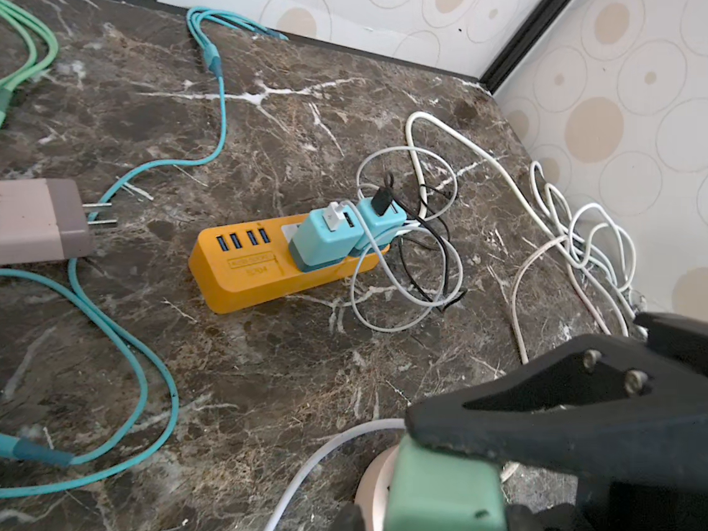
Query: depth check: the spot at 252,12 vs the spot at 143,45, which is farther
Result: spot at 252,12
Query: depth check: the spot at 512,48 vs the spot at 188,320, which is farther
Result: spot at 512,48
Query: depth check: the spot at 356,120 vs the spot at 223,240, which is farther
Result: spot at 356,120
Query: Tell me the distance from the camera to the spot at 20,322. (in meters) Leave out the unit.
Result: 0.270
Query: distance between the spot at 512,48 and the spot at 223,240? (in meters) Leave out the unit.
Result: 0.703
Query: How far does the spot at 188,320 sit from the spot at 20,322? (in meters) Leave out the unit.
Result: 0.082
